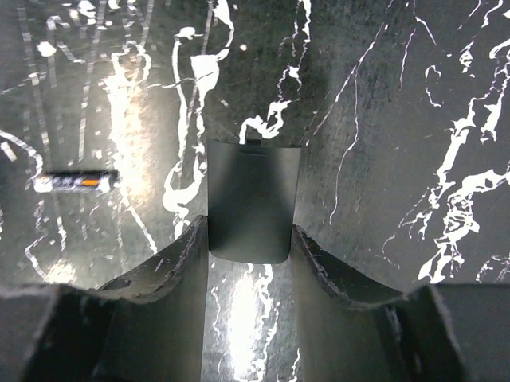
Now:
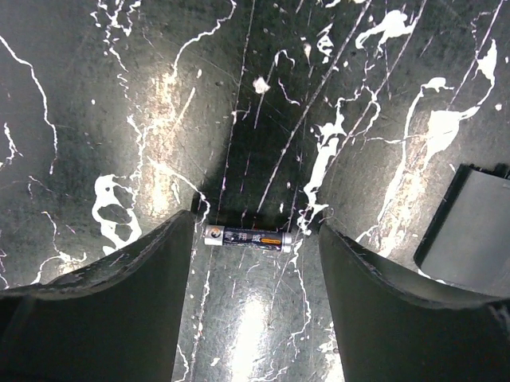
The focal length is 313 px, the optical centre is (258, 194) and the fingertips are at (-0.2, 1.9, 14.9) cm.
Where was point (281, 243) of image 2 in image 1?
[99, 183]
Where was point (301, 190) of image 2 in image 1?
[108, 137]
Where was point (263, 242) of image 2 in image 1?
[84, 184]
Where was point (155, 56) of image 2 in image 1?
out of view
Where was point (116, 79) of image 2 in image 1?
out of view
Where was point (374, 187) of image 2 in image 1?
[166, 126]
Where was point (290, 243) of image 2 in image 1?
[108, 182]
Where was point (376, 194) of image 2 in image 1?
[170, 132]
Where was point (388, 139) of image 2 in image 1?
[164, 85]
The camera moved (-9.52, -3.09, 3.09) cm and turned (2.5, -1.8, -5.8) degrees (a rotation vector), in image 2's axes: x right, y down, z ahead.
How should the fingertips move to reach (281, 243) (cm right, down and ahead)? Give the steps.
In image 1: (99, 183)
Lens distortion: small
Corrected for the turn = (99, 183) rotated by (-2.5, 1.8, 5.8) degrees = (113, 181)
Parallax in x = 113 - 281 = -168 px
Pixels from centre = 113 - 258 = -145 px
Depth = (focal length * move right - pixels from centre * move ahead) / parallax = (313 * (-9.52) - (-145) * 3.09) / (-168) = (-2979.76 - (-448.05)) / (-168) = -2531.71 / (-168) = 15.1 cm
Right of the camera = (x - centre x) * depth / focal length = (281 - 258) * 15.1 / 313 = 1.1 cm
Down from the camera = (y - centre y) * depth / focal length = (243 - 194) * 15.1 / 313 = 2.4 cm
From the fingertips = (right, down, depth) - fingertips = (1.1, 2.4, 15.1) - (-0.2, 1.9, 14.9) = (1.3, 0.5, 0.2) cm
Would the fingertips close on that exact spot? yes
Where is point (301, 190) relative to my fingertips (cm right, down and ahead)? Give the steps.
In image 1: (108, 137)
Lens distortion: small
Corrected for the turn = (108, 137) rotated by (-2.5, 1.8, 5.8) degrees = (127, 138)
Parallax in x = 127 - 301 = -174 px
Pixels from centre = 127 - 258 = -131 px
Depth = (focal length * move right - pixels from centre * move ahead) / parallax = (313 * (-9.52) - (-131) * 3.09) / (-174) = (-2979.76 - (-404.79)) / (-174) = -2574.97 / (-174) = 14.8 cm
Right of the camera = (x - centre x) * depth / focal length = (301 - 258) * 14.8 / 313 = 2.0 cm
Down from the camera = (y - centre y) * depth / focal length = (190 - 194) * 14.8 / 313 = -0.2 cm
From the fingertips = (right, down, depth) - fingertips = (2.0, -0.2, 14.8) - (-0.2, 1.9, 14.9) = (2.2, -2.1, -0.1) cm
Would the fingertips close on that exact spot? no
